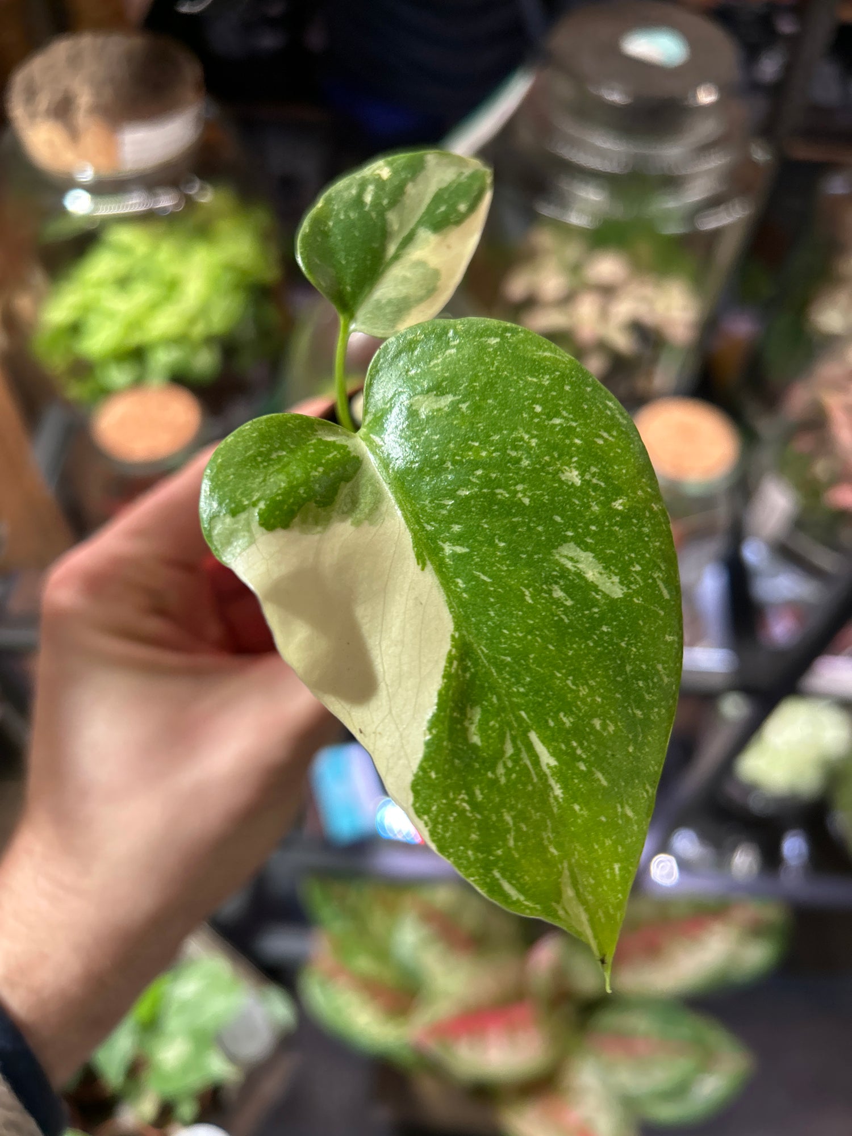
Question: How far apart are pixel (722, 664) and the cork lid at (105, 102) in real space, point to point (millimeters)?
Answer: Approx. 431 mm.

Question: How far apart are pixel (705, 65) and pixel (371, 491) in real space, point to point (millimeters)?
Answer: Approx. 427 mm.

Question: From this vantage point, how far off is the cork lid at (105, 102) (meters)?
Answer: Approx. 0.692 m.

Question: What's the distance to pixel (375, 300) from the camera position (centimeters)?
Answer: Approx. 42.0 cm.

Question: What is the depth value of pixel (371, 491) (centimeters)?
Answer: Approx. 37.4 cm.

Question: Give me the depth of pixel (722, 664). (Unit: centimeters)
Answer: Approx. 73.1 cm.

